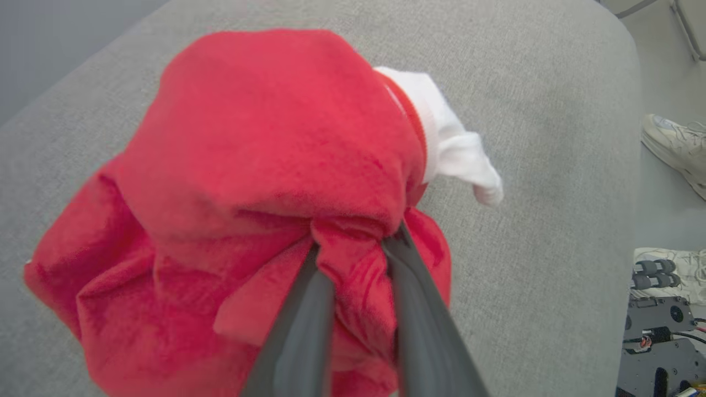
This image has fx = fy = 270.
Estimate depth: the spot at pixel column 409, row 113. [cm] approximately 8.1 cm
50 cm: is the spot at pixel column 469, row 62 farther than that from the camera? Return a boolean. false
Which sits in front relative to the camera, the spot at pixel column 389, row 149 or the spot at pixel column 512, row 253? the spot at pixel column 389, row 149
